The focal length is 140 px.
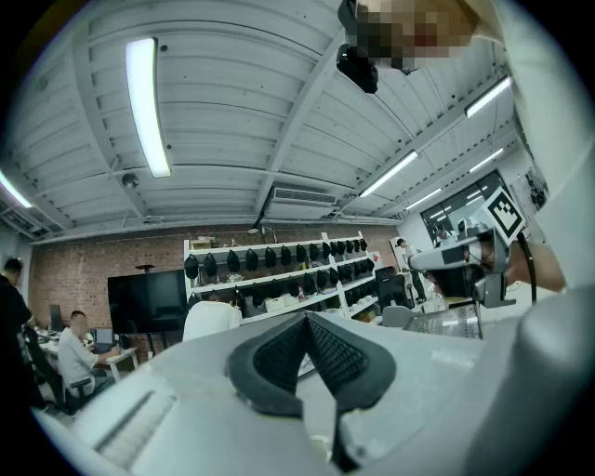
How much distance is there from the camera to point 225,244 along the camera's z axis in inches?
63.82

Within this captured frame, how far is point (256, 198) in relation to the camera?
2.451 metres

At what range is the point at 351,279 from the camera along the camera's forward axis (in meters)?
2.217

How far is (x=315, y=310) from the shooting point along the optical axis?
2.287 meters

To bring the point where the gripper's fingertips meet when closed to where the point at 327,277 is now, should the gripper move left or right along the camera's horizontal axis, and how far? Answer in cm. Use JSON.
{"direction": "right", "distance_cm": 39.8}

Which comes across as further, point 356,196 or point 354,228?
point 354,228

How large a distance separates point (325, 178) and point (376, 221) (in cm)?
229.4

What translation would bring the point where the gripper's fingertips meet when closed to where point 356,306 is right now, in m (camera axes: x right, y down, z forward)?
(0.919, 1.032, 1.966)

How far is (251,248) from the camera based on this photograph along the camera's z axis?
5.536 ft

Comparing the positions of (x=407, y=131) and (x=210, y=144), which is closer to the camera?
(x=210, y=144)

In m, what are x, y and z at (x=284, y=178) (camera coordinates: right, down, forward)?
(-0.231, -0.978, 2.107)

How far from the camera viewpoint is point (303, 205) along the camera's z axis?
94.64 inches

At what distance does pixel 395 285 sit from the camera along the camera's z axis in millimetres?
1707

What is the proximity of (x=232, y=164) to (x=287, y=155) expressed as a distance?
0.743 meters

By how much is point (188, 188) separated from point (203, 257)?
1.161 m

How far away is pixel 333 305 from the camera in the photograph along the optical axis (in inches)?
87.64

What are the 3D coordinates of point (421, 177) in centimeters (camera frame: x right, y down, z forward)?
(295.6, -152.4, 260.7)

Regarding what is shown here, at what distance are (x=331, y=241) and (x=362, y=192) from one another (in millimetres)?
1022

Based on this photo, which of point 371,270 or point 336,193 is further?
point 336,193

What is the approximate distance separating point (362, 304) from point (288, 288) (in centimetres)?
134.1

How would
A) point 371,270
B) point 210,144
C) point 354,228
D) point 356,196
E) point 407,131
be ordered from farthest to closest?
1. point 354,228
2. point 356,196
3. point 371,270
4. point 407,131
5. point 210,144

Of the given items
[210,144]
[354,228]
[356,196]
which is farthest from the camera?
[354,228]

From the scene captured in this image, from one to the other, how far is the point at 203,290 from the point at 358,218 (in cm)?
336.0

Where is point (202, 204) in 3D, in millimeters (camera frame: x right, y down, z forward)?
(-1743, -642, 2188)

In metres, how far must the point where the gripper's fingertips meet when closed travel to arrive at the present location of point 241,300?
1.544

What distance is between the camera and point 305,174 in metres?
2.145

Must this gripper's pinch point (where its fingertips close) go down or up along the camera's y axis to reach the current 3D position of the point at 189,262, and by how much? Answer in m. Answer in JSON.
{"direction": "down", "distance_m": 0.191}
